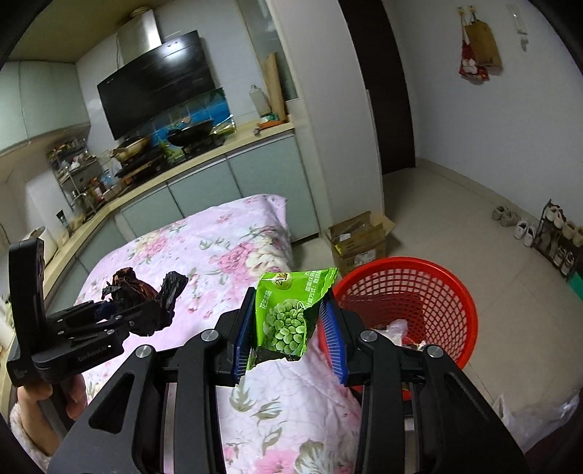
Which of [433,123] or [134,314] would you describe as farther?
[433,123]

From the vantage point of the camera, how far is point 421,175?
6.123 feet

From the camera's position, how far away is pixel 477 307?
752 mm

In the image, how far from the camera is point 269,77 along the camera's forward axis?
100.9cm

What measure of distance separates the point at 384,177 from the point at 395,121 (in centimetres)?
58.6

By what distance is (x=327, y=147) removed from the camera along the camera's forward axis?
926mm

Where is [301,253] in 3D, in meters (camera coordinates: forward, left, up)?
(1.437, -0.075, -0.090)

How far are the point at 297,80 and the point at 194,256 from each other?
78.1 cm

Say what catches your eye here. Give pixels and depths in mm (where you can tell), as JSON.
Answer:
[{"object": "rack", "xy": [558, 237]}, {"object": "red mesh basket", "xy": [437, 288]}, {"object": "green pea snack bag", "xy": [292, 314], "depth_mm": 101}, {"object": "cardboard box", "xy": [361, 241], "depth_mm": 1047}, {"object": "white plastic bag", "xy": [528, 419]}]

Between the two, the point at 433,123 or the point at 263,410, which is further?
the point at 433,123

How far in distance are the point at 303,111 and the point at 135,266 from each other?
858 mm

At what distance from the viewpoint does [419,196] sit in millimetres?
1599

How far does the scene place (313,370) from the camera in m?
0.217

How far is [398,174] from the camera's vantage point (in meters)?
2.006

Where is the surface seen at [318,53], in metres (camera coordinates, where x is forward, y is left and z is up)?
(0.688, -0.121, 0.769)

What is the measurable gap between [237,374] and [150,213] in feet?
4.389

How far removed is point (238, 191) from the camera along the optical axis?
1.209 metres

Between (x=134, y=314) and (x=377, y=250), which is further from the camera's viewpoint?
(x=377, y=250)
